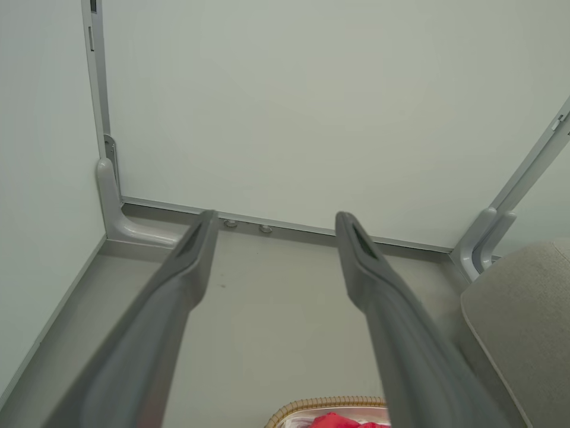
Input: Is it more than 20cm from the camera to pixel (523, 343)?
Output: Yes
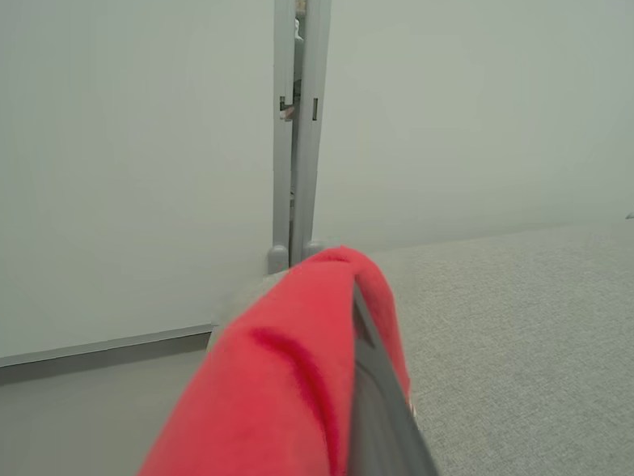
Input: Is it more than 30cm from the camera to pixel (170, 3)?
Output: Yes
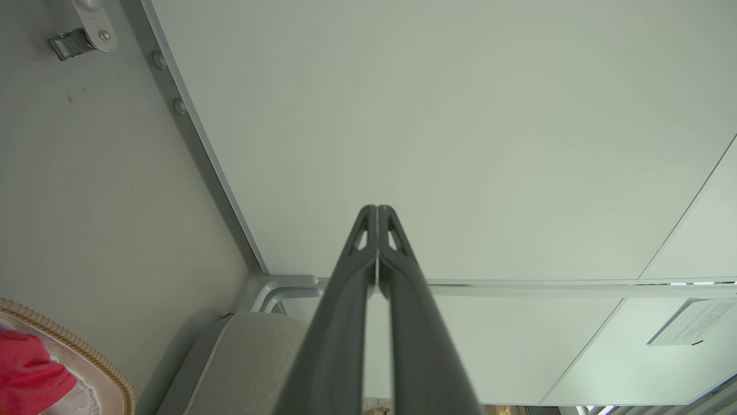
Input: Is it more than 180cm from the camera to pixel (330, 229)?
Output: No
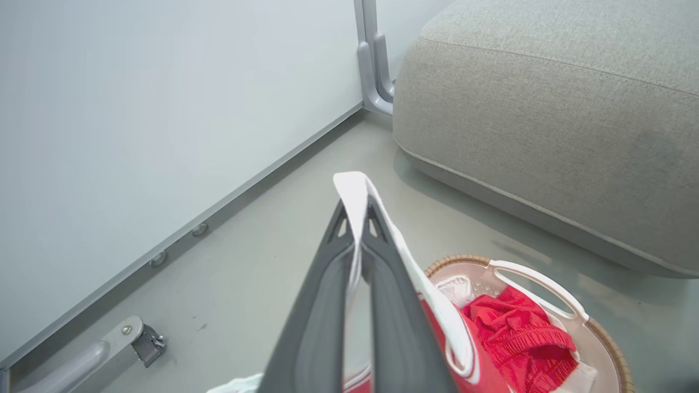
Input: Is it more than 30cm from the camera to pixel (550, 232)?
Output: Yes
